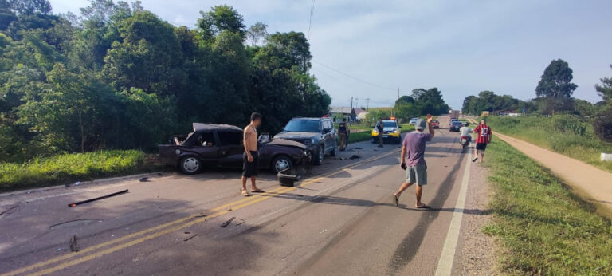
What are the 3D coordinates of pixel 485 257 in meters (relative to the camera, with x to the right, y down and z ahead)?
(2.35, 1.55, 4.09)

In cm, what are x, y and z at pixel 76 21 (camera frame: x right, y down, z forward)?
(-2040, -1036, 2778)

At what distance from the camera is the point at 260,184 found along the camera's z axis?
808cm

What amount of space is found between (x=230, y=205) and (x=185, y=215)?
3.00ft

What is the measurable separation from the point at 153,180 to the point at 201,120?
28.7ft

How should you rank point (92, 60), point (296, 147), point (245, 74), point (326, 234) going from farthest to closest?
point (245, 74)
point (92, 60)
point (296, 147)
point (326, 234)

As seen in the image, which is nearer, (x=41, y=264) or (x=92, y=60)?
(x=41, y=264)

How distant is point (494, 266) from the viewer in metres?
3.81

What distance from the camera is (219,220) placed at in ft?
17.1

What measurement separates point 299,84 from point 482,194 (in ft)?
59.2

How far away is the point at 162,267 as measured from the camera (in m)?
3.60

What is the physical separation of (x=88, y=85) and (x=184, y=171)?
16.1 feet

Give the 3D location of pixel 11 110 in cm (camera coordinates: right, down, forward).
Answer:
(-1142, -107, 1214)

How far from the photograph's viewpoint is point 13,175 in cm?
699

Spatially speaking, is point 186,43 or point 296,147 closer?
point 296,147

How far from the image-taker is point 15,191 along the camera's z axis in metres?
6.63

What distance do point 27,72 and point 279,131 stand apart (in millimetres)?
12798

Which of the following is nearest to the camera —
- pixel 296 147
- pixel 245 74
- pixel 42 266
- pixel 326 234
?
pixel 42 266

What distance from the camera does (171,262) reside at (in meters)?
3.74

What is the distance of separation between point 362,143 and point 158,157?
15132mm

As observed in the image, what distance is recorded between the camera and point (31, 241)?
4.21m

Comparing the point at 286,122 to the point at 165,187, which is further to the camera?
the point at 286,122

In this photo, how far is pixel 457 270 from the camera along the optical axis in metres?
3.72
